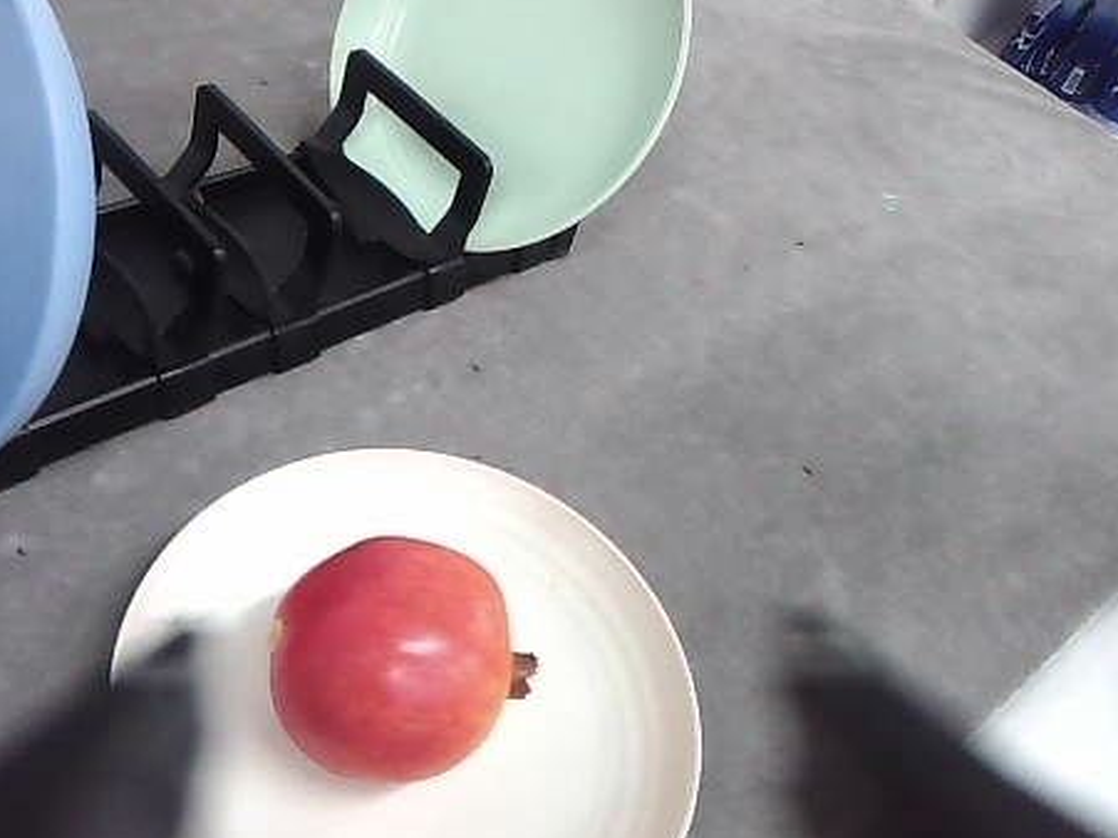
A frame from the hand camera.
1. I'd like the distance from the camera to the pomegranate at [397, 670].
It's about 0.343 metres away.
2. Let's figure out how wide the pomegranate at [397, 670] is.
The pomegranate at [397, 670]: about 0.081 metres.
